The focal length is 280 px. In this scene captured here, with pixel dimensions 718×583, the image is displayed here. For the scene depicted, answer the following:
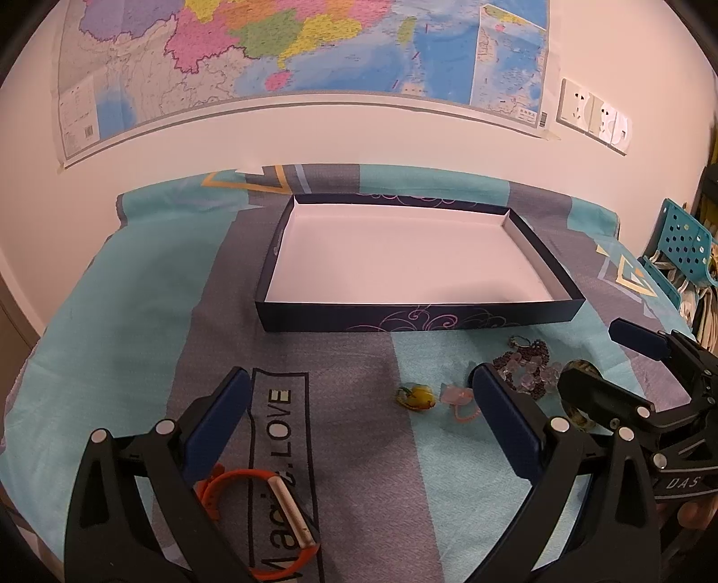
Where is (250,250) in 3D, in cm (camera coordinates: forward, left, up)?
(28.0, 12.0, 4.2)

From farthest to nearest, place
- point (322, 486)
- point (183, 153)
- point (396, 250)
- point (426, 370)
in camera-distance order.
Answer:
point (183, 153) → point (396, 250) → point (426, 370) → point (322, 486)

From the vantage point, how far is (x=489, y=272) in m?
0.27

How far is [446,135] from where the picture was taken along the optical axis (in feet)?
1.17

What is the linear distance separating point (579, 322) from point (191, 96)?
58.3 centimetres

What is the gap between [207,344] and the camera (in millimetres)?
191

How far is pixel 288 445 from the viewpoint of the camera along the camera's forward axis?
0.467 ft

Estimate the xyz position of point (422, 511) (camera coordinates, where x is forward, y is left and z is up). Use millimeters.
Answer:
(115, -35, -125)

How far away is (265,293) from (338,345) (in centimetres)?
6.9

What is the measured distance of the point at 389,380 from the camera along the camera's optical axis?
0.597ft

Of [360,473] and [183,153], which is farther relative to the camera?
[183,153]

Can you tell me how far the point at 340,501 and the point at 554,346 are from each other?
0.22 metres

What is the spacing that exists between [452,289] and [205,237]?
292mm

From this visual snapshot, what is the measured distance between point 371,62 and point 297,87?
0.11 metres

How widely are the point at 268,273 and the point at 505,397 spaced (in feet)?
0.64

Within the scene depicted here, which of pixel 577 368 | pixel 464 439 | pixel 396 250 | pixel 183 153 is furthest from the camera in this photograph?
pixel 183 153

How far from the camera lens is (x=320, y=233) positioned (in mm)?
308

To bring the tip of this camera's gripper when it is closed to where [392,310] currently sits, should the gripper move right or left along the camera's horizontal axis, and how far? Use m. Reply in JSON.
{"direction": "right", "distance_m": 0.022}

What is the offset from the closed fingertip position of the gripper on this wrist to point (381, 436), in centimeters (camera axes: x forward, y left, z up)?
(2.1, -1.3, -5.5)

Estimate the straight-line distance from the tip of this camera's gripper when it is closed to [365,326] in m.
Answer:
0.08

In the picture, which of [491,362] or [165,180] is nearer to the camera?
[491,362]

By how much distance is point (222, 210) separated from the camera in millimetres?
366

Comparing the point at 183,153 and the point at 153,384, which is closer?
the point at 153,384

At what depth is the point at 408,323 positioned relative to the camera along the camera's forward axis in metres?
0.21

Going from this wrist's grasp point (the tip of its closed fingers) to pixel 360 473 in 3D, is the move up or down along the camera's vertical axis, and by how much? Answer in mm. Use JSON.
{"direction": "down", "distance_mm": 71}

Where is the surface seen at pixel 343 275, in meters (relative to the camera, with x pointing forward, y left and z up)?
(0.257, 0.016, 0.013)

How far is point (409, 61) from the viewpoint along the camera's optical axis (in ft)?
0.92
